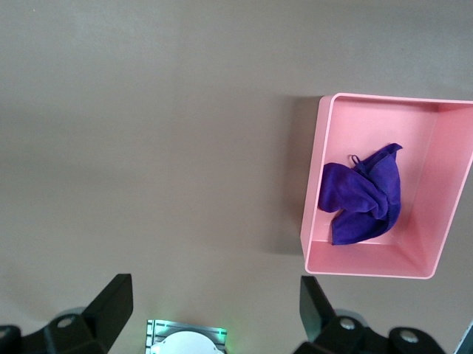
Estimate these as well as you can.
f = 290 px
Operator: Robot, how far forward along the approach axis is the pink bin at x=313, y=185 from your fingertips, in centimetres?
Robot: It's 35.6 cm.
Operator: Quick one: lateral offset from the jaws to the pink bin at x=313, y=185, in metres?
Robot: It comes to 0.151 m right.
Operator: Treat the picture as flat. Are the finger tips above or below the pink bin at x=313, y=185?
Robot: In the picture, the finger tips are below the pink bin at x=313, y=185.
